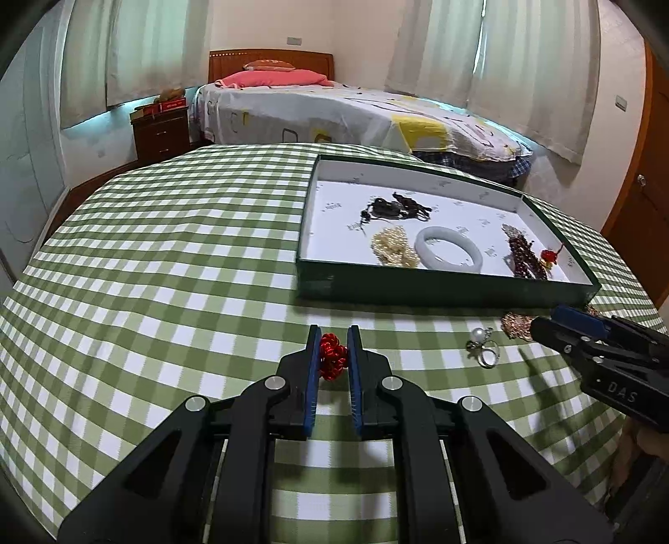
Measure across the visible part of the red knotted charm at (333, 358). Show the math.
Real size ≈ 2.3 cm
Endpoints: (333, 333), (333, 381)
Apparent size = 381 - 333 = 48 px
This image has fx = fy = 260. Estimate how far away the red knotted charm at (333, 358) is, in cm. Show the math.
Depth = focal length * real size / apparent size = 260 * 2.3 / 48 = 12.5 cm
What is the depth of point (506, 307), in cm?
18.3
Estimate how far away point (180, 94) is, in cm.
135.8
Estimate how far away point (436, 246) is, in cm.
23.7
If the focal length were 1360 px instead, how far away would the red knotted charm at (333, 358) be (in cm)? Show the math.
Depth = focal length * real size / apparent size = 1360 * 2.3 / 48 = 65.2 cm
